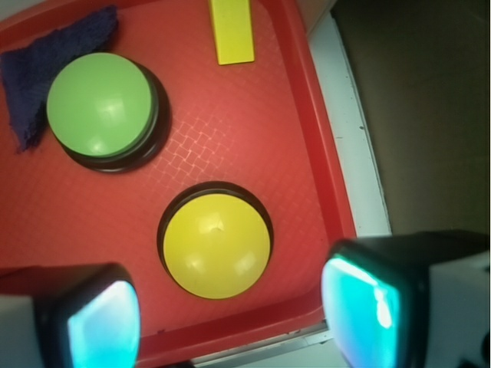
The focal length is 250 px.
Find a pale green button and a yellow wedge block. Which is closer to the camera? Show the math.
Pale green button: at (100, 97), depth ≈ 16.0 cm
Yellow wedge block: at (231, 14), depth ≈ 19.0 cm
Compare the depths: 16.0 < 19.0
Closer: pale green button
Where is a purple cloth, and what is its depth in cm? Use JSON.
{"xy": [29, 69], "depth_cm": 17.8}
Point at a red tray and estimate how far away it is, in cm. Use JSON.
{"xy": [251, 129], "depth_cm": 20.3}
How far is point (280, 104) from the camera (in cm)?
20.5
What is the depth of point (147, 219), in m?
0.196
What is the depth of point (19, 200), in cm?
18.7
